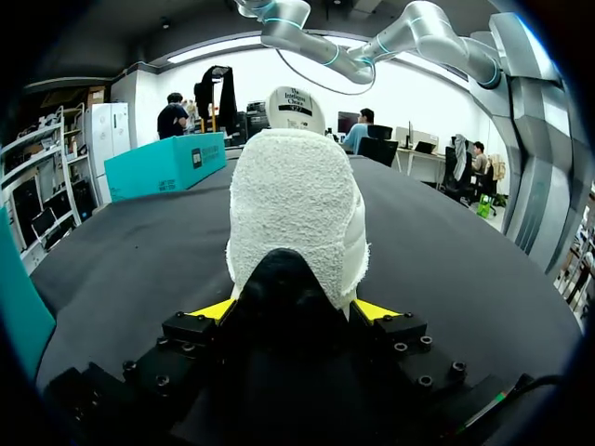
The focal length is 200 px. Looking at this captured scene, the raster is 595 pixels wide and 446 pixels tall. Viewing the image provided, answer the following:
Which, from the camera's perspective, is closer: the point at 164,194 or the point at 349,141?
the point at 164,194

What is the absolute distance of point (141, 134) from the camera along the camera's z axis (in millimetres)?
2294

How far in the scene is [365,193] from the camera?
0.37 meters

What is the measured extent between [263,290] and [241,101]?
3.39 m

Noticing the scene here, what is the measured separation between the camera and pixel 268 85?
250.9 cm

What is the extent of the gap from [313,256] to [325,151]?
0.132 ft

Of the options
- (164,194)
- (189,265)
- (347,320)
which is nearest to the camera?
(347,320)

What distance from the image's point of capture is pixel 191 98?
2.53 metres

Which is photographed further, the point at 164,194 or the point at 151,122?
the point at 151,122

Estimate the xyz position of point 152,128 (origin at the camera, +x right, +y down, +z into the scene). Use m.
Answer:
(-2.629, -1.826, 2.556)

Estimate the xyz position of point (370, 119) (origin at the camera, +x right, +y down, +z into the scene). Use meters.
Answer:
(0.995, -1.447, 2.198)

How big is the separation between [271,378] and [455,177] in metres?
2.85

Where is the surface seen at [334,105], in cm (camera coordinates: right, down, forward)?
(61.9, -197.3, 268.4)

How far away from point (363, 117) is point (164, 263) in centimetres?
273.0

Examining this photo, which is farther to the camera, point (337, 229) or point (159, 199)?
point (159, 199)

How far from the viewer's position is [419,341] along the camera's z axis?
0.158 ft

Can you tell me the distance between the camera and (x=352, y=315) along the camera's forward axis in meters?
0.08

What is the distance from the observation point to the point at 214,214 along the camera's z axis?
0.29 meters

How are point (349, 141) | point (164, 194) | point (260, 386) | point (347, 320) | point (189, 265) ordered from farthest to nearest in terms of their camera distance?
point (349, 141)
point (164, 194)
point (189, 265)
point (347, 320)
point (260, 386)

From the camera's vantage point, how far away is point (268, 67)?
7.748 feet

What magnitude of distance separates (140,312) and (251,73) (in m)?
3.48

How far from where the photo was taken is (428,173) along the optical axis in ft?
10.66

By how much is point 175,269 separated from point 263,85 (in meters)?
3.32
